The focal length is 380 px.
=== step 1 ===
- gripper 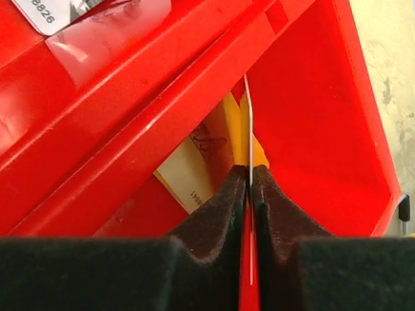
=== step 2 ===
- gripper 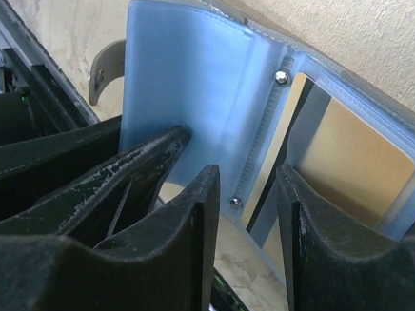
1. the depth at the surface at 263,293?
approx. 0.199 meters
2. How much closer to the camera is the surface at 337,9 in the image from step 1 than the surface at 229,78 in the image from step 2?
0.047 meters
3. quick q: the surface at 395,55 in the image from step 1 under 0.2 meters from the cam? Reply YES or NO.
NO
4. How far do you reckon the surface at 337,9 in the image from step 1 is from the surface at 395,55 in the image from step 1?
approx. 0.236 meters
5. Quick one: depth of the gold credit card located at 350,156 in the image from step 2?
approx. 0.121 meters
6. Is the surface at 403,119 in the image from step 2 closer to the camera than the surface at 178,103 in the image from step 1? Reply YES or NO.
NO
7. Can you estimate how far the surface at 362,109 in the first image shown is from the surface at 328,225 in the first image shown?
approx. 0.061 meters
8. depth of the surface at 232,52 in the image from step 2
approx. 0.144 meters
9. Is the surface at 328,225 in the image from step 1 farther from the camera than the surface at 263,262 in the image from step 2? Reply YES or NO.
NO
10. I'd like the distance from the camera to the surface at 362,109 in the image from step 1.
approx. 0.122 meters
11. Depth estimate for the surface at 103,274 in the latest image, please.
approx. 0.045 meters
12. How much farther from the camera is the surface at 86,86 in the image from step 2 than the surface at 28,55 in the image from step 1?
0.190 meters
